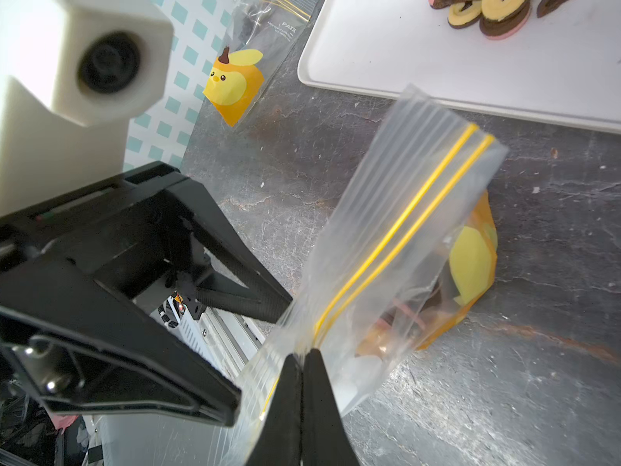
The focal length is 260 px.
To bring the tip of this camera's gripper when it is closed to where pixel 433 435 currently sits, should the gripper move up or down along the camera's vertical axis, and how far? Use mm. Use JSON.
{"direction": "down", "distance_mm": 89}

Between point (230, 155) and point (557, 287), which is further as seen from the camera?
point (230, 155)

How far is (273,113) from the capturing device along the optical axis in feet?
1.314

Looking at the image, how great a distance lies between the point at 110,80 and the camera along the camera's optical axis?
82 mm

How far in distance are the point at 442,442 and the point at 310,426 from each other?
0.182m

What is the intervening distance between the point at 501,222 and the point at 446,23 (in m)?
0.182

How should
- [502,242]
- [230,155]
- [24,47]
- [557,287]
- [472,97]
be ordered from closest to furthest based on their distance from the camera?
[24,47] < [557,287] < [502,242] < [472,97] < [230,155]

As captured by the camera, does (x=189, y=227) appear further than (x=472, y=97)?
No

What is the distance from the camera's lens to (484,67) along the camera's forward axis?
21.6cm

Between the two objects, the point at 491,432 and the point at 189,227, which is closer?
the point at 189,227

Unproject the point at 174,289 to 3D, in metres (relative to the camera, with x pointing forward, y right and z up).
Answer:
(0.167, -0.089, -0.034)

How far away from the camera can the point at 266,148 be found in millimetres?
394

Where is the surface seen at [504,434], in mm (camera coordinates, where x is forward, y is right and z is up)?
(173, 121, -118)

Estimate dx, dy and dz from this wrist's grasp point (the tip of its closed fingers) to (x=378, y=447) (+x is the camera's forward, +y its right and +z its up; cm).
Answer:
(12.2, 5.8, -11.4)

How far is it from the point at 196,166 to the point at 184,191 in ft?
1.519

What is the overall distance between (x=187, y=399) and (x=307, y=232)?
226 millimetres

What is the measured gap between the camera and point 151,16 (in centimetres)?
8.4

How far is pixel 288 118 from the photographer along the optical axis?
37.3cm

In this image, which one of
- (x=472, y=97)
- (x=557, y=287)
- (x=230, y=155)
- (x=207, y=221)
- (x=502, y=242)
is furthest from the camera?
(x=230, y=155)

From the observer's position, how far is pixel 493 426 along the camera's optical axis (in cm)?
17.7

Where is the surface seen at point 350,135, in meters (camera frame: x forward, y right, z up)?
(0.294, 0.044, 0.103)

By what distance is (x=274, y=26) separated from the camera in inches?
17.32

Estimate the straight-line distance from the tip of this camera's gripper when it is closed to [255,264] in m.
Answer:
0.057

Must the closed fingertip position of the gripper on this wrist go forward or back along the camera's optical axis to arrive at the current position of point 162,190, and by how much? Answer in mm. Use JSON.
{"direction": "forward", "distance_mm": 36}

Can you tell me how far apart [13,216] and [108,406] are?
0.079 m

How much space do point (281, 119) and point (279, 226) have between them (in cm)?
15.4

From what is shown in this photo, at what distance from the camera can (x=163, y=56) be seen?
0.094m
